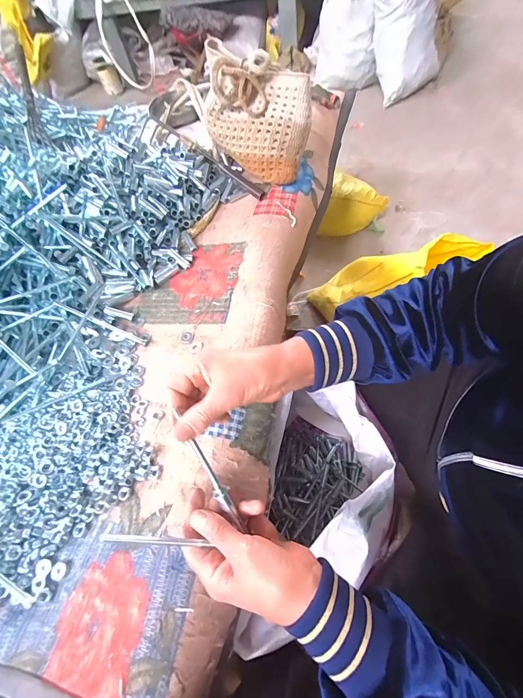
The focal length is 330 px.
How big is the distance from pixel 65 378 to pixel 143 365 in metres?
0.103

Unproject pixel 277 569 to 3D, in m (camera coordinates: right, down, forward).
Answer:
(0.012, 0.169, 0.255)

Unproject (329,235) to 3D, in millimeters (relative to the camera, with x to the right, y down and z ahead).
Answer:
(266, -442, 1297)

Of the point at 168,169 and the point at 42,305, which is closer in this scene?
the point at 42,305

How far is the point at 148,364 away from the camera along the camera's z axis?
45.2 centimetres

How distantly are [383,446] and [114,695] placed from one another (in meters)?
0.367

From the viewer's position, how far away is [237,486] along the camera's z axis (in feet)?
1.184

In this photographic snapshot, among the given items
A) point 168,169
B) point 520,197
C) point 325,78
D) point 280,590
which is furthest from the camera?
point 325,78

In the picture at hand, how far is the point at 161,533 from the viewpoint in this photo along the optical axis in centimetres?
33.1

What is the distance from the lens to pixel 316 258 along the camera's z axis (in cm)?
125.8

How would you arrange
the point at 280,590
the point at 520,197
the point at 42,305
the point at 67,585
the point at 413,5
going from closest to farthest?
the point at 280,590 → the point at 67,585 → the point at 42,305 → the point at 520,197 → the point at 413,5

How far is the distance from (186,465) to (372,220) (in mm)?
1163

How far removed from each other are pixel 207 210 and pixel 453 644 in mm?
641

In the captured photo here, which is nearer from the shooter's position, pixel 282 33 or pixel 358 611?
pixel 358 611

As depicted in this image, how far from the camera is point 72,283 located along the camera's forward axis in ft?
1.674

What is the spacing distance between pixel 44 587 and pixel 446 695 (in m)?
0.353

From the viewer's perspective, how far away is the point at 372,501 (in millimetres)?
407

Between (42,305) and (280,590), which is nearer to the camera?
(280,590)

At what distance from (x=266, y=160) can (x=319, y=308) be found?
546 millimetres

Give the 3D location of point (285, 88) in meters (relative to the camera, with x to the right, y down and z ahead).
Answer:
(0.038, -0.422, 0.539)

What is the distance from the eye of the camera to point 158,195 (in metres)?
0.562

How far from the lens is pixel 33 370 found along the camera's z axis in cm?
44.0

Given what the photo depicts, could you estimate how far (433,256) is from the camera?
73.0 cm
